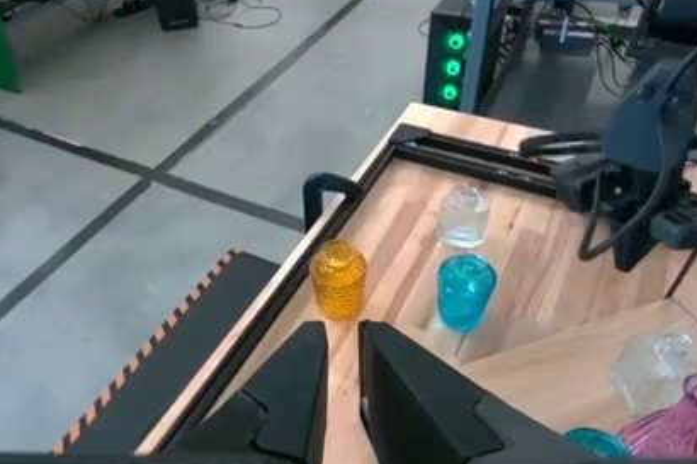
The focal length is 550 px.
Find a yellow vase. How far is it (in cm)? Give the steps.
Location: (337, 271)
Endpoints: (339, 240), (339, 318)
Size in pixels = 318 - 240 = 78 px
Physical size ≈ 10.5 cm
Distance from the camera = focal length × physical size / size in pixels = 550 × 10.5 / 78 = 74.0 cm
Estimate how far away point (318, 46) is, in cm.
326.9
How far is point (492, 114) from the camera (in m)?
2.321
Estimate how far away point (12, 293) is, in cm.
199.6
